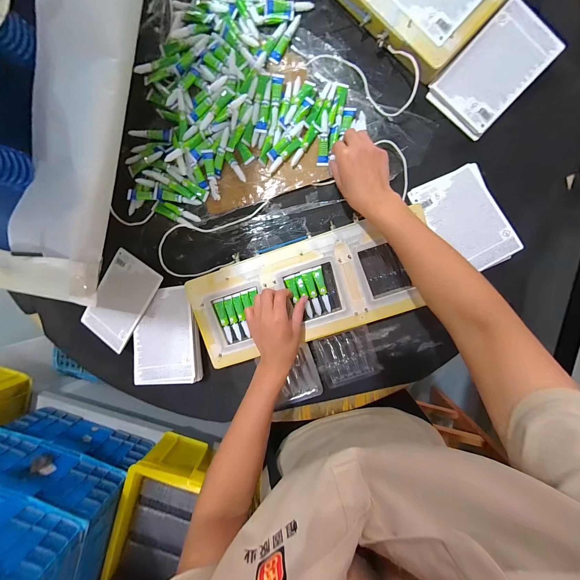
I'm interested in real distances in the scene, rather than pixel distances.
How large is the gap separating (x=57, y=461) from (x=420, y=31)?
3.643 feet

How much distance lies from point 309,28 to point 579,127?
477 mm

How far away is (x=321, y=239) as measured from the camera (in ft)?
1.469

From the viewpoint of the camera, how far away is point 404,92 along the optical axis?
448 mm

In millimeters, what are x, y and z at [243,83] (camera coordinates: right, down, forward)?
(-78, -348, 440)

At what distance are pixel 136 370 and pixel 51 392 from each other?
53.1 cm

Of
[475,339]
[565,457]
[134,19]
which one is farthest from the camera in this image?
[134,19]

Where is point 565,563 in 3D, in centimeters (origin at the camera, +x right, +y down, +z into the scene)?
(15.7, 15.6, 14.9)

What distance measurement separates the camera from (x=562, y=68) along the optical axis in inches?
16.51

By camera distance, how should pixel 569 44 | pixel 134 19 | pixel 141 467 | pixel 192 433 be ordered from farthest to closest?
pixel 192 433, pixel 141 467, pixel 569 44, pixel 134 19

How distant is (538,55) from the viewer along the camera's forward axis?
16.20 inches

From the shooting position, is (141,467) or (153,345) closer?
(153,345)

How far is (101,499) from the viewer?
555 mm

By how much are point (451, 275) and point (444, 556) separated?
0.889 feet

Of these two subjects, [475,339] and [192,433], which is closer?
[475,339]

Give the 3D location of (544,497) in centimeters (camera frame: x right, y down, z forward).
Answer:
(16.9, 13.8, 17.4)

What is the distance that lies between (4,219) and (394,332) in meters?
0.595

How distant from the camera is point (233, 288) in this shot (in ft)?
1.508

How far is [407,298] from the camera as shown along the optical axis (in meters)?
0.446

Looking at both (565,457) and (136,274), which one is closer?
(565,457)

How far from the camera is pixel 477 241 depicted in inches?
17.55

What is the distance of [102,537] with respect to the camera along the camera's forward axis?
584 mm

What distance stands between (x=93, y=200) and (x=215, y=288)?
0.691ft
